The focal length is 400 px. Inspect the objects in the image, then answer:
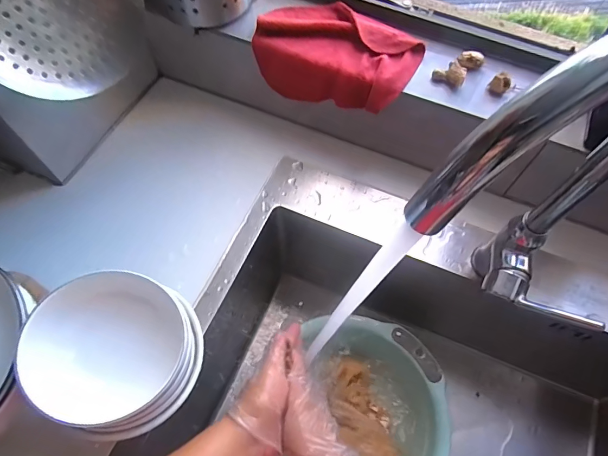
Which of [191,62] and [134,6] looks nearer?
[134,6]

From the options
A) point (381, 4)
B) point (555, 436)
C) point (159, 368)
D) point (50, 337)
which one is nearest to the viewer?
point (50, 337)

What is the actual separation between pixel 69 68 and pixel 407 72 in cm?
35.9

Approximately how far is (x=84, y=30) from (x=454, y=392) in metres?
0.683

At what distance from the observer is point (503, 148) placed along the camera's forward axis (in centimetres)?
17.4

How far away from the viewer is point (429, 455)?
1.614ft

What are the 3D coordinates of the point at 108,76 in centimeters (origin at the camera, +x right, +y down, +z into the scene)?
(-20.6, -15.9, 43.1)

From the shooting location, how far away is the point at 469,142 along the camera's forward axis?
17.8 cm

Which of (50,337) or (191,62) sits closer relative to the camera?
(50,337)

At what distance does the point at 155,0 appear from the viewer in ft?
1.668

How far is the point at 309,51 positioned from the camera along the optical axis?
1.572ft

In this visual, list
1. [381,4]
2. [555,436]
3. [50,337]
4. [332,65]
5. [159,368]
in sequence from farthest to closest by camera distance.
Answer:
[555,436] → [381,4] → [332,65] → [159,368] → [50,337]

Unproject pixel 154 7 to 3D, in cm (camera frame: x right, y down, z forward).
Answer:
(-18.7, -27.7, 51.3)

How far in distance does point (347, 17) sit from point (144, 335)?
0.421 m

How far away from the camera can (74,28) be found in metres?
0.402

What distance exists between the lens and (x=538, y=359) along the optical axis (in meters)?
0.638

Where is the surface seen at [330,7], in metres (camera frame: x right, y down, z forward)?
(0.035, -0.282, 0.513)

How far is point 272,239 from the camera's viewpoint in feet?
1.782

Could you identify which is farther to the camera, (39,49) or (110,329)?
(39,49)

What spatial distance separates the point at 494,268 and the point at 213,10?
1.432 ft

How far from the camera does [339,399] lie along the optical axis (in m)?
0.561

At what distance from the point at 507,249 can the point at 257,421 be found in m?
0.305

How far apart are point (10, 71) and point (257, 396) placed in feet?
1.213
